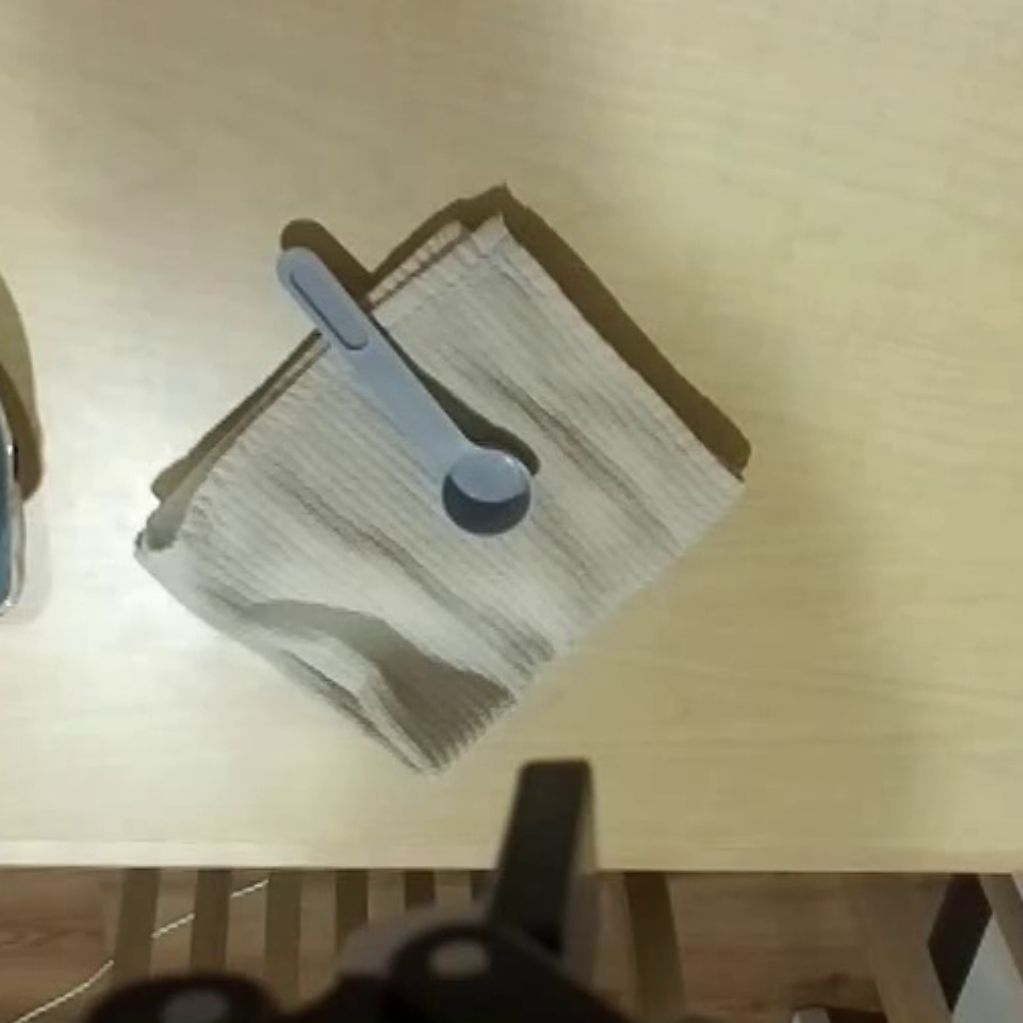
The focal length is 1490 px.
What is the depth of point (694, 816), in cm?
82.6
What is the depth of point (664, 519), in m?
0.690
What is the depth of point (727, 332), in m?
0.660
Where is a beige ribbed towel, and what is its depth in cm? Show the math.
Position in the image: (415, 617)
Edges: (291, 358), (561, 654)
Size in pixels = sqrt((561 - 291)^2 + (654 - 358)^2) = 401 px
True size: about 18.5 cm
Distance from the camera = focal length * true size / size in pixels = 1490 * 18.5 / 401 = 68.7 cm
